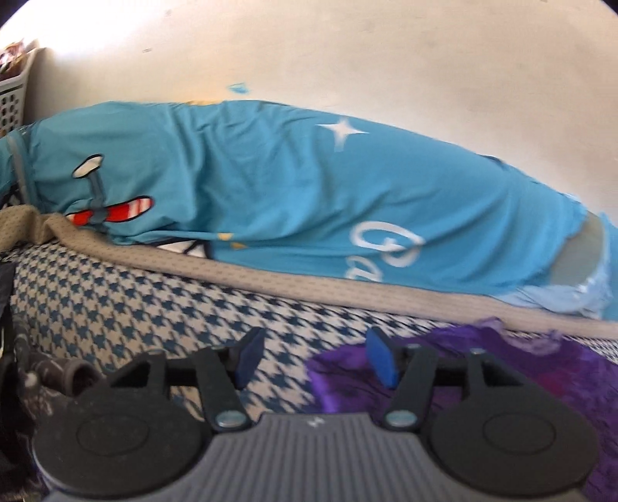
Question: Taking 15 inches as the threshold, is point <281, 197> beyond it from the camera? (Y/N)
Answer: N

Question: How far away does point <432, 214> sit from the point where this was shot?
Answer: From the lens, point <432, 214> is about 11.4 inches away.

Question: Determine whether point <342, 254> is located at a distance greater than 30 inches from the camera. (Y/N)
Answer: N

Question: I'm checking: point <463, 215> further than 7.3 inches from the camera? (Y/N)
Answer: Y

